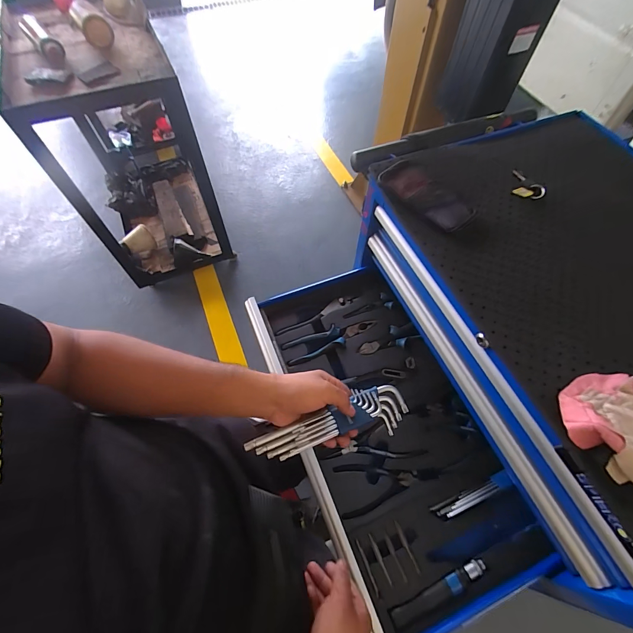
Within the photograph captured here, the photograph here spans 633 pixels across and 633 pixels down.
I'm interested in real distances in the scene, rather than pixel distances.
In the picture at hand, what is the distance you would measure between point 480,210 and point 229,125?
2411 millimetres

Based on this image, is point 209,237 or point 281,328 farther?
point 209,237

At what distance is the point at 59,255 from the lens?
5.938 feet

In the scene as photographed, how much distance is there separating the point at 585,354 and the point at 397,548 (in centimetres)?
38.4

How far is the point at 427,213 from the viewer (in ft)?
1.704

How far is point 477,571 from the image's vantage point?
1.615 ft

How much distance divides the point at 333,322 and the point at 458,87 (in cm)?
116.1

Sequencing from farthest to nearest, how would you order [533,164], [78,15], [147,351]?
[78,15] → [533,164] → [147,351]

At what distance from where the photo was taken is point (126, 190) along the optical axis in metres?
1.743

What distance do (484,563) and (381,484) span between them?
0.180 m

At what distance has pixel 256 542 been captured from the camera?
0.373 metres

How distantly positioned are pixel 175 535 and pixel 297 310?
0.486 m

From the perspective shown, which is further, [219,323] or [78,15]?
[219,323]

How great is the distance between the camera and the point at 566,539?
1.482ft

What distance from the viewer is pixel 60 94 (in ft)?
3.153

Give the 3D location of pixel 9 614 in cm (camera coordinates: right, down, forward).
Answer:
(-15.0, 14.6, 16.2)

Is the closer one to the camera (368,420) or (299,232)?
(368,420)

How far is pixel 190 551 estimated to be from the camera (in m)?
0.270

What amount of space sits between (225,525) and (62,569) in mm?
155

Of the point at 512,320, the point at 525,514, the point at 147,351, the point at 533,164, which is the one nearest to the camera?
the point at 147,351

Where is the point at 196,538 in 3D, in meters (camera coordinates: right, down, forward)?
(-0.102, 0.188, 0.281)

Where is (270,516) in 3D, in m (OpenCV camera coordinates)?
(-0.060, 0.261, 0.431)

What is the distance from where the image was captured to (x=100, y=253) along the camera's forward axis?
1.766 meters
